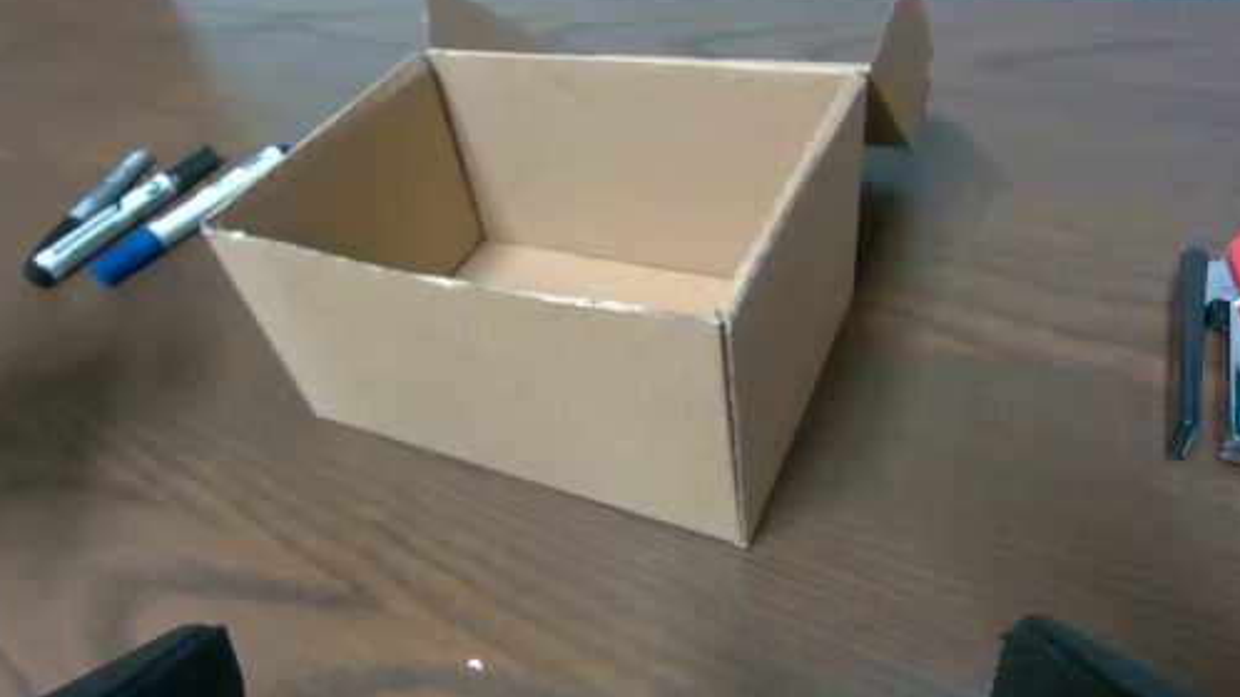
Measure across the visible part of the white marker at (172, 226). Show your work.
Physical span ~ 13.3 cm
Edge pixels: (95, 278), (288, 150)
Span in pixels = sqrt((288 - 95)**2 + (278 - 150)**2) = 232 px
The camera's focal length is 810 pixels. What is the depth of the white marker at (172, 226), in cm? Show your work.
Distance from the camera = focal length * physical span / span in pixels = 810 * 13.3 / 232 = 46.4 cm
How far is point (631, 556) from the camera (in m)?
0.268
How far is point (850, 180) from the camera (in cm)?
28.4
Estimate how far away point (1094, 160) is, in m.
0.381
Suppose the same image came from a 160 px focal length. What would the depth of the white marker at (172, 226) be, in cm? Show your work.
Distance from the camera = focal length * physical span / span in pixels = 160 * 13.3 / 232 = 9.2 cm
